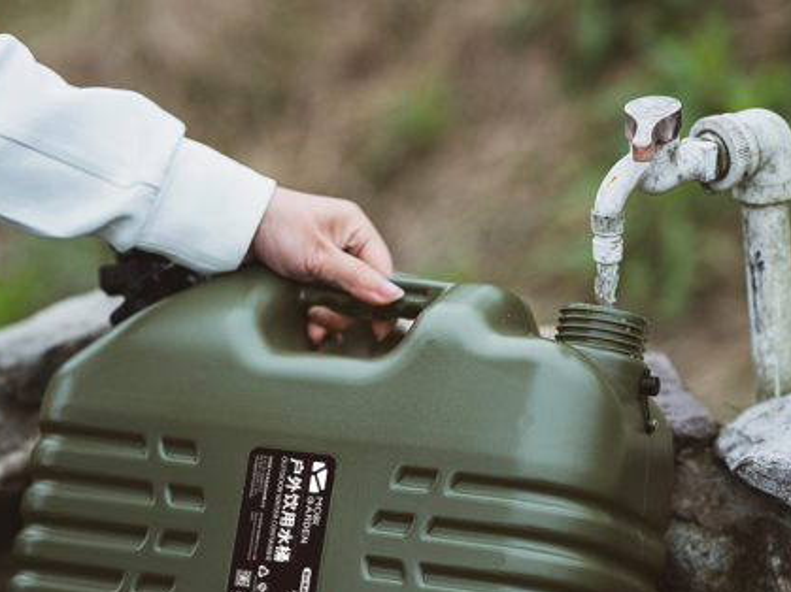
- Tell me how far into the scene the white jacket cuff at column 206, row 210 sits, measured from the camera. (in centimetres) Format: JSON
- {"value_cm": 108.7}
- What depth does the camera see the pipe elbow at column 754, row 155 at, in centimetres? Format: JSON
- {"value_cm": 109.5}
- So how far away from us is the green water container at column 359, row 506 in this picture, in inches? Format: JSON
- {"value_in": 38.6}
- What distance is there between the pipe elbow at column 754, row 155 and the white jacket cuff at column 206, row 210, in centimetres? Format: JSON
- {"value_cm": 37.7}
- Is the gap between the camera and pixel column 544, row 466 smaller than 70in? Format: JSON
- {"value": true}
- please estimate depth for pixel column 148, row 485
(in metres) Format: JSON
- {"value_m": 1.027}
